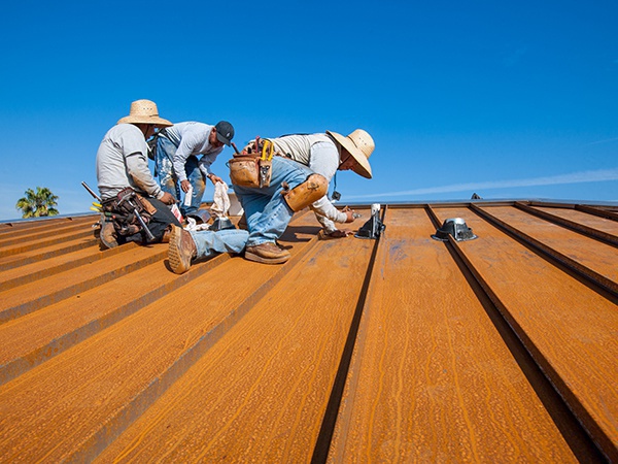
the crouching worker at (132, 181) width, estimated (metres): 0.51
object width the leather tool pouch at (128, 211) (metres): 0.31
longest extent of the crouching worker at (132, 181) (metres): 0.92
